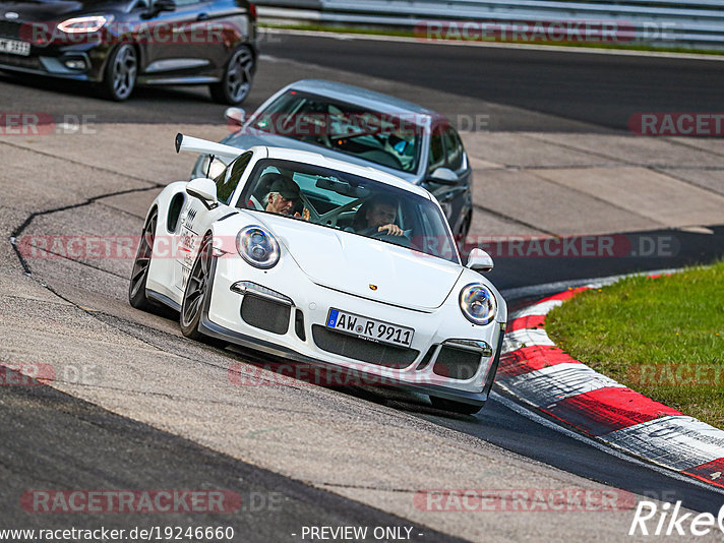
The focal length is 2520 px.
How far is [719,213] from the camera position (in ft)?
119

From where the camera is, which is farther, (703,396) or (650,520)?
(703,396)

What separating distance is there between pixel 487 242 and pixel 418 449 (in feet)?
55.9

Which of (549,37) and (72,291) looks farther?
(549,37)

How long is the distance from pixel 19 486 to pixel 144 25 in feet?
78.5

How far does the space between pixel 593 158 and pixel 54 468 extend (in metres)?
30.6

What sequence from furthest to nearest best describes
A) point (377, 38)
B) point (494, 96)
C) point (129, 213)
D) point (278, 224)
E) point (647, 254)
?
1. point (377, 38)
2. point (494, 96)
3. point (647, 254)
4. point (129, 213)
5. point (278, 224)

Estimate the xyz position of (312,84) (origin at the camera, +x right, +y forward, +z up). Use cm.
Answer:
(-49, 2491, 184)

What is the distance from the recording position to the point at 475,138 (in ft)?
127

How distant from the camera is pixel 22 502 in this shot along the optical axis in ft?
28.4

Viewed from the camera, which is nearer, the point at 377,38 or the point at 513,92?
the point at 513,92

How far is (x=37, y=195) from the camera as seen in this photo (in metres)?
22.8

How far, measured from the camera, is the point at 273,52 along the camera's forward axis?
4887 cm

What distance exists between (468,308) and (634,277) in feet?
37.6

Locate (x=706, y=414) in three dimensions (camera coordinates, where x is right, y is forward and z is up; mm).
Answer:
(2196, 16114, -912)

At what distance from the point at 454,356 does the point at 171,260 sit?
107 inches

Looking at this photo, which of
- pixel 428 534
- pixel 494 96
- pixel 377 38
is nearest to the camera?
pixel 428 534

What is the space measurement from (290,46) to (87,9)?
20.0 meters

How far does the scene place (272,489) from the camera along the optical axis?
9554mm

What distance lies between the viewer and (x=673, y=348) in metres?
19.1

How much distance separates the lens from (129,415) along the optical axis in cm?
1054

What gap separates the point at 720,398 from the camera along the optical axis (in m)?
16.6

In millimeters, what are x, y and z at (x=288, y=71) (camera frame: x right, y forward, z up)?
(-1306, 44716, 3539)
